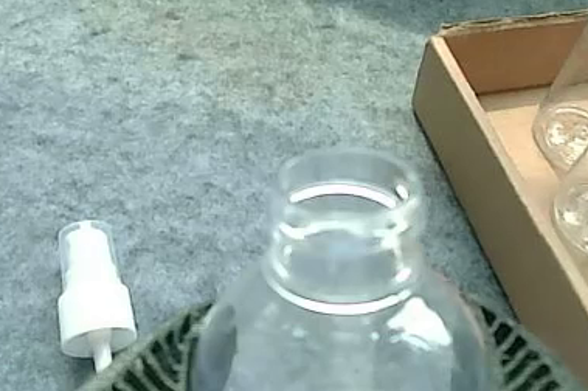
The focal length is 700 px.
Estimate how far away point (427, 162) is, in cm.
29.5
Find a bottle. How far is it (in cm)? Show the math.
Pixel: (343, 382)
Opposite edges: (196, 352), (484, 352)
Apparent span = 484 − 196 = 288 px
True span ≈ 4.3 cm
Distance from the camera = focal length × true span ÷ apparent span = 700 × 4.3 ÷ 288 = 10.5 cm
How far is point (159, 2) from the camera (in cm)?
33.1
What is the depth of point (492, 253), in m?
0.262
